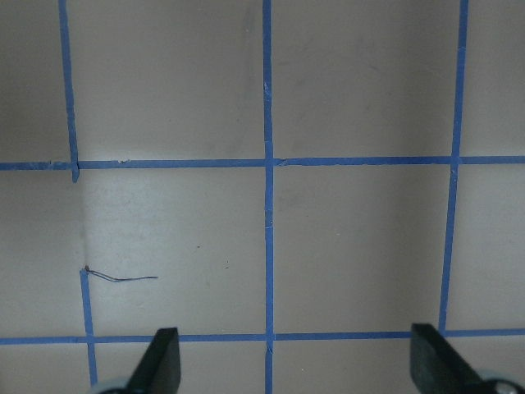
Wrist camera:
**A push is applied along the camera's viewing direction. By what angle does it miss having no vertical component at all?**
80 degrees

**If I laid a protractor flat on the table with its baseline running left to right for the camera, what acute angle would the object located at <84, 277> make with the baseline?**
89 degrees

